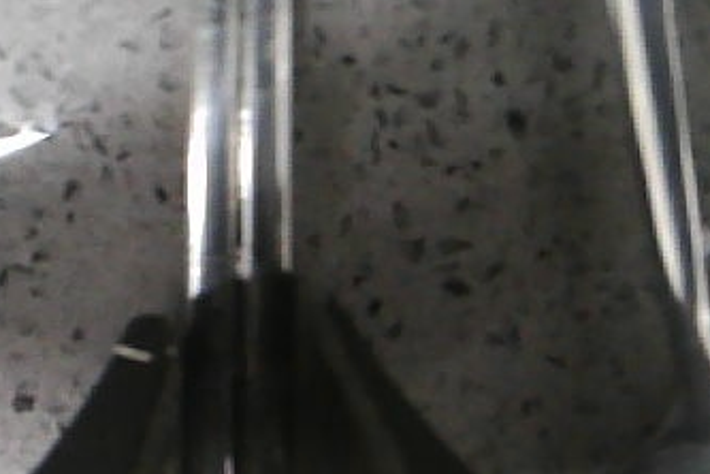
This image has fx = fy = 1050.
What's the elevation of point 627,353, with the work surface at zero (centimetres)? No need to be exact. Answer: Around 0 cm
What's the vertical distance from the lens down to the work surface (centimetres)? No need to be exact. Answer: Around 12 cm
